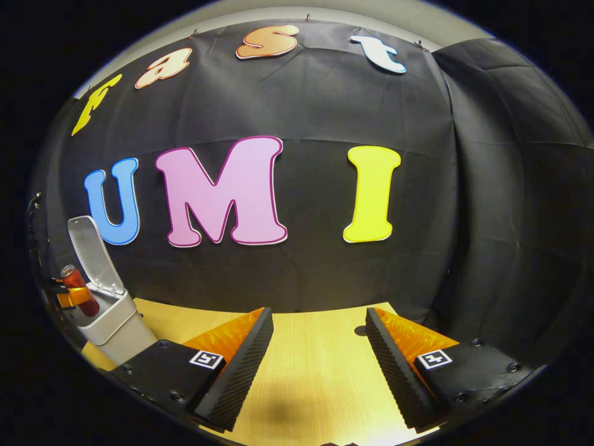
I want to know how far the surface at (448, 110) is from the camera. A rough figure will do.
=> 48cm
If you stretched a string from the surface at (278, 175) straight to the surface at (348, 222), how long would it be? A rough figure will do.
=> 24cm
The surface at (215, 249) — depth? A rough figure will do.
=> 53cm
